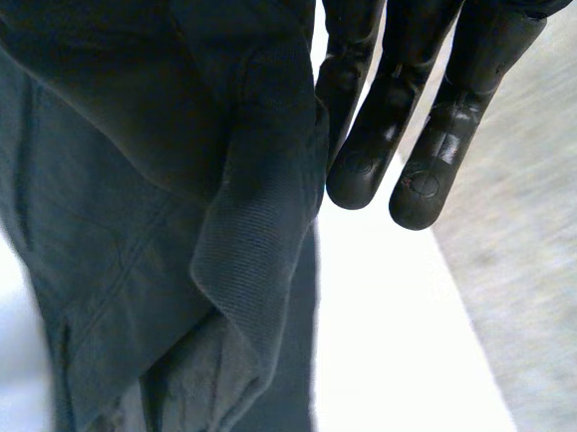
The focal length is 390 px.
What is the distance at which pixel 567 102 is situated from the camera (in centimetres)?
56.6

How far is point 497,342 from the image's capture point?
0.636m

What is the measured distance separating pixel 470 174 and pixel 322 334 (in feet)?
1.410

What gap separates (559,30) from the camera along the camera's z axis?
1.870ft

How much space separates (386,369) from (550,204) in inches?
14.69

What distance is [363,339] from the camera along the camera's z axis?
1.418 ft

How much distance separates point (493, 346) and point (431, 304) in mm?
157

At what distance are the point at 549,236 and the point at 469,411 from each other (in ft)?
0.939

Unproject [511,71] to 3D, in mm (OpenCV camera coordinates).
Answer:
(354, -230, 612)

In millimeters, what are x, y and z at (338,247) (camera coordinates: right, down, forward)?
(61, 38, 477)

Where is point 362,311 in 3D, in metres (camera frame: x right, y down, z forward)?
(0.086, 0.111, 0.455)

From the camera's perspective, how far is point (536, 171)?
59.4 centimetres

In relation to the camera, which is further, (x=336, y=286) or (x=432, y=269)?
(x=432, y=269)

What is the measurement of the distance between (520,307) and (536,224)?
134 mm

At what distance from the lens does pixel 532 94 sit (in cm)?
59.6

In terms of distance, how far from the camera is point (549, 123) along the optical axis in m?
0.582

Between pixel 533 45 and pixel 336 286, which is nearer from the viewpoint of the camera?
pixel 336 286

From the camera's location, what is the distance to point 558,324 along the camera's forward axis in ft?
1.903

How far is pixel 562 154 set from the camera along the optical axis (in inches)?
22.50

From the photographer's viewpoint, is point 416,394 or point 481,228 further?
point 481,228

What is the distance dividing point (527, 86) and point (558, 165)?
0.436 feet
